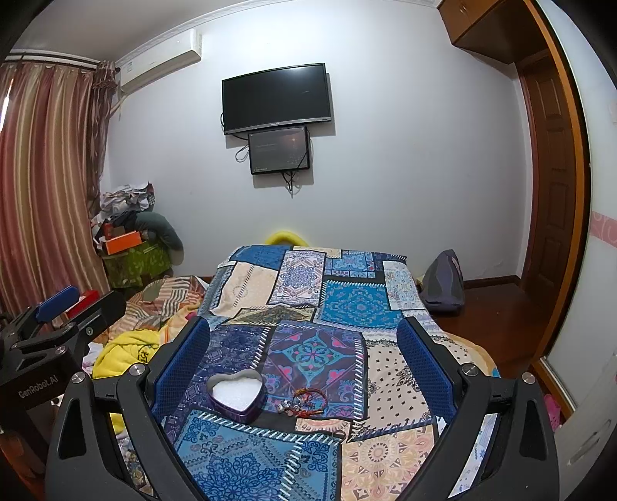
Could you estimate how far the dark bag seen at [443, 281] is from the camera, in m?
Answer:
1.390 m from the camera.
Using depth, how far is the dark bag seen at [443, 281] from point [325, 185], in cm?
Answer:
It's about 103.3 cm.
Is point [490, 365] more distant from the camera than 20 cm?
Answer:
Yep.
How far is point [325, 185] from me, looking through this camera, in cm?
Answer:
About 153.7 cm from the camera.
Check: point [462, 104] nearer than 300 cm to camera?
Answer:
Yep.
